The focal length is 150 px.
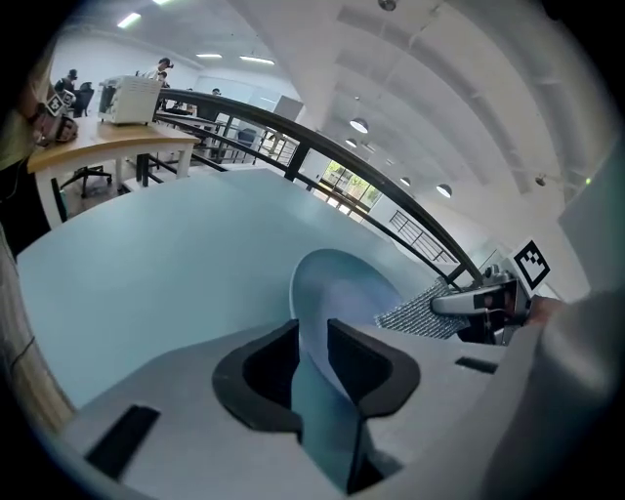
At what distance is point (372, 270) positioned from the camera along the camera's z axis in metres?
0.300

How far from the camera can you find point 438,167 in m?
4.032

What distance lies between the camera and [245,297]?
15.4cm

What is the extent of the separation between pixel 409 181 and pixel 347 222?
721.8cm

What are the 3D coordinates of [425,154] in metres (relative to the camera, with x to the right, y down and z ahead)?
(3.949, -3.423, 3.999)

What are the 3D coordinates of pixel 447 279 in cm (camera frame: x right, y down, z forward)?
(102.5, 22.8, 90.1)

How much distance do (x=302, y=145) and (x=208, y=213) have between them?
0.667 meters

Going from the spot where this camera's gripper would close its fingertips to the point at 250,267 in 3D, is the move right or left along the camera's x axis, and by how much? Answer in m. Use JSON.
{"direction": "left", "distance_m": 0.095}

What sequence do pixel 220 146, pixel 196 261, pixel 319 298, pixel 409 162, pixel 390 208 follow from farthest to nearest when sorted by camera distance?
1. pixel 390 208
2. pixel 409 162
3. pixel 220 146
4. pixel 319 298
5. pixel 196 261

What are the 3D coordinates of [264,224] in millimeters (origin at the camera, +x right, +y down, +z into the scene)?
(-101, -52, 283)

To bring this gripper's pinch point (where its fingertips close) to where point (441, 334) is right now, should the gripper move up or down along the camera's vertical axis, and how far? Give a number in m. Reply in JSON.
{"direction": "down", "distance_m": 0.075}

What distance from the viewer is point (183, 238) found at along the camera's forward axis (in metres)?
0.156

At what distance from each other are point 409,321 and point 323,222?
0.359 meters

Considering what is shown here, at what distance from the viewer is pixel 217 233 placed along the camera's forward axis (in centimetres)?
19.8

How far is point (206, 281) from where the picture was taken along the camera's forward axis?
0.458ft

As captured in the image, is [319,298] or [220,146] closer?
[319,298]

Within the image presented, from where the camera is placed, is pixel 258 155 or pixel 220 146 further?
pixel 220 146

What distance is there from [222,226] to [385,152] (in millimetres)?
7135

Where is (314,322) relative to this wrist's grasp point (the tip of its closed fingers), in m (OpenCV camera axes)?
(-0.008, 0.034, 0.057)

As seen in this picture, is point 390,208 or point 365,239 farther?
point 390,208

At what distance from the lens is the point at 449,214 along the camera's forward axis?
4432 mm

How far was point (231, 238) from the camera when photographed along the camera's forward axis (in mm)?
208

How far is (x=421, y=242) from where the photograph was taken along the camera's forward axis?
17.268 ft

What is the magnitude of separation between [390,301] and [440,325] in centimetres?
11.3

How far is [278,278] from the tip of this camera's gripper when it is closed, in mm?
108

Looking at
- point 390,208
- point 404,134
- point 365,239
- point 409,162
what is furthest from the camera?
point 390,208

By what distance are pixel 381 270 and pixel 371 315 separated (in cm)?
21.6
